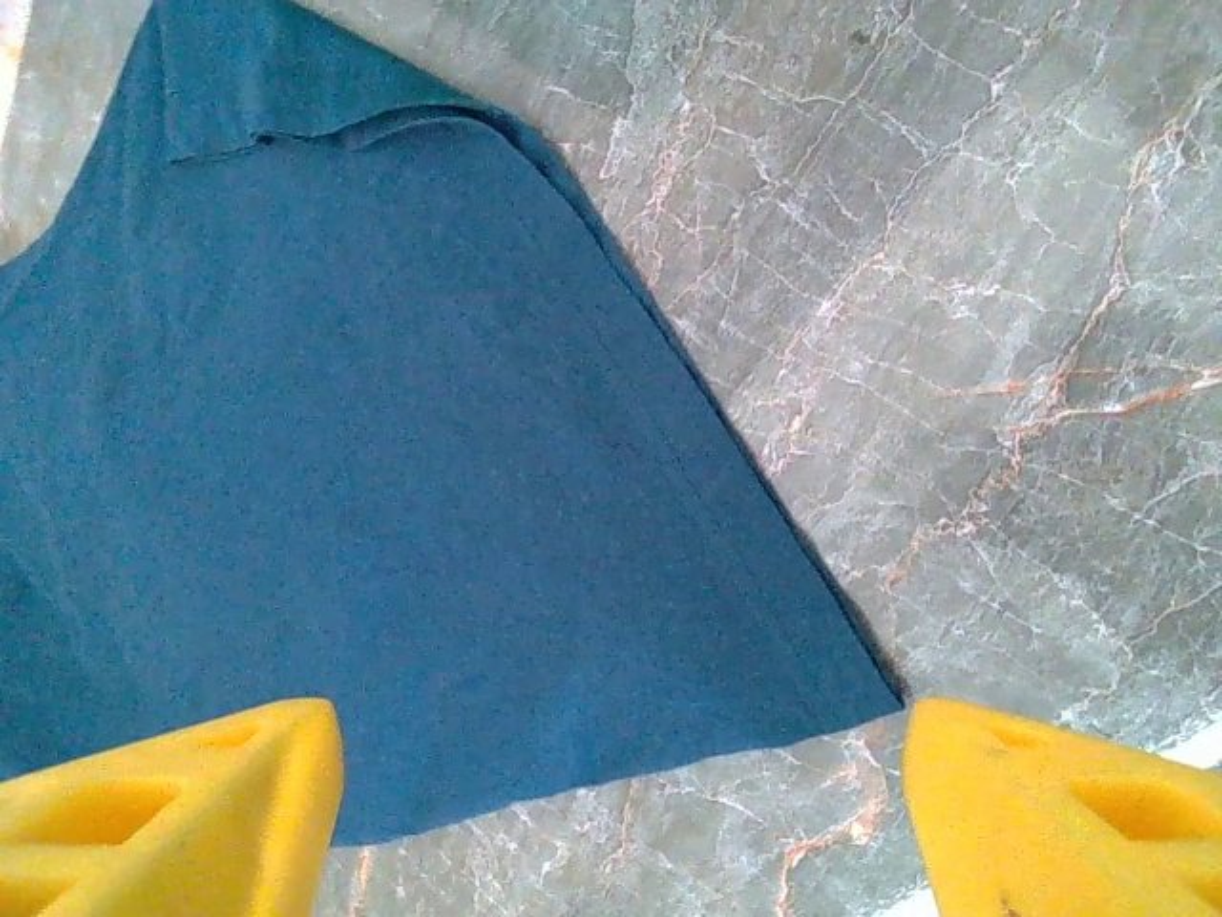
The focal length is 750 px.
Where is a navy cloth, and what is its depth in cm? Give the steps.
Position in the image: (363, 434)
Opposite edges: (448, 88), (448, 822)
Span in pixels = 822 - 88 = 734 px
True span ≈ 29.9 cm
Depth = focal length * true span / span in pixels = 750 * 29.9 / 734 = 30.6 cm
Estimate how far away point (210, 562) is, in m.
0.404
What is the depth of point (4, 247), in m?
0.507
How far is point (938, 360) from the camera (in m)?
0.200
